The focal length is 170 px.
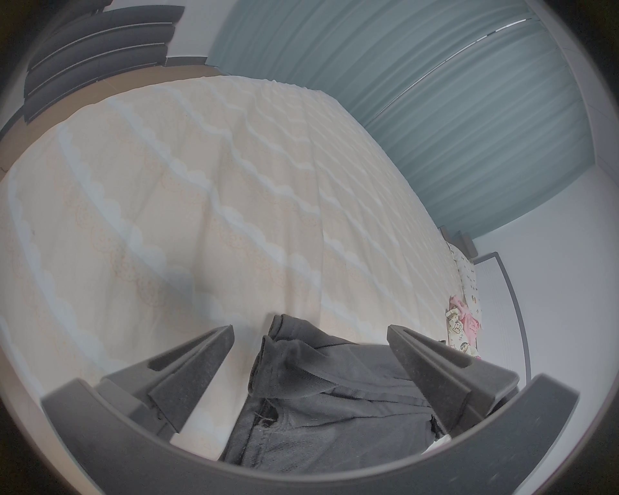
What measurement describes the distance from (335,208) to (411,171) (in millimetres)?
1483

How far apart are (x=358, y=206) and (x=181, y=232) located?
0.972ft

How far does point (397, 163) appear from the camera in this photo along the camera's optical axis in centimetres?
127.0

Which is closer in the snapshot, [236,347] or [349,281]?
[236,347]

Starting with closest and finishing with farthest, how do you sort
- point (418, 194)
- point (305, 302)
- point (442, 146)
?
1. point (305, 302)
2. point (442, 146)
3. point (418, 194)

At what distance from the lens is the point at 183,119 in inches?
5.70

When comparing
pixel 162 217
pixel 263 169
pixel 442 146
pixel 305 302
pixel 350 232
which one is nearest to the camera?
pixel 162 217

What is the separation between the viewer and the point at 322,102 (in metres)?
0.578

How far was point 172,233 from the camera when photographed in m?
0.108

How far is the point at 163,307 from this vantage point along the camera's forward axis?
86mm

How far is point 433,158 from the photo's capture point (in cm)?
112.4

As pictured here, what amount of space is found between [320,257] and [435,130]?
5.201 ft

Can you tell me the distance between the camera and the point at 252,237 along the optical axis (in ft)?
0.506

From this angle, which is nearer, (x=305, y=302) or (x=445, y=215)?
(x=305, y=302)

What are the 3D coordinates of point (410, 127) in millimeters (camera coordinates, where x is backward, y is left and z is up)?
(-1025, -814, 964)

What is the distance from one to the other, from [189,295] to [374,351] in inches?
8.06

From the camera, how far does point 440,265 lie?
0.691 meters

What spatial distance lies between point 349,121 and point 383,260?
0.802m

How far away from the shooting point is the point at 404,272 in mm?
343

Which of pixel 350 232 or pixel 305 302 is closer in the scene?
pixel 305 302

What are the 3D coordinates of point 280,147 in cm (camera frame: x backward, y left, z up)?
(-24.7, 4.5, 16.3)

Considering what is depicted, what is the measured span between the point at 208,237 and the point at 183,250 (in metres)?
0.023

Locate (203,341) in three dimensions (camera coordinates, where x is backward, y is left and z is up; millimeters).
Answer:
(-64, 49, -44)
